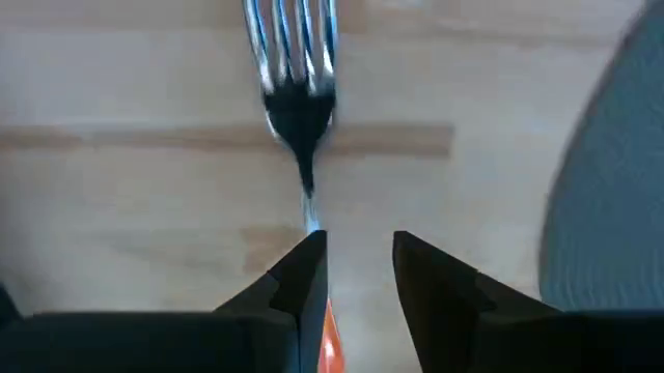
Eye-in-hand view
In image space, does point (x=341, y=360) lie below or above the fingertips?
Below
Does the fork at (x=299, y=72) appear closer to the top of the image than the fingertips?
Yes
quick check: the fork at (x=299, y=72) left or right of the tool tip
Left
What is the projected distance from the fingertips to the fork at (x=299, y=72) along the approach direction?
0.02 m
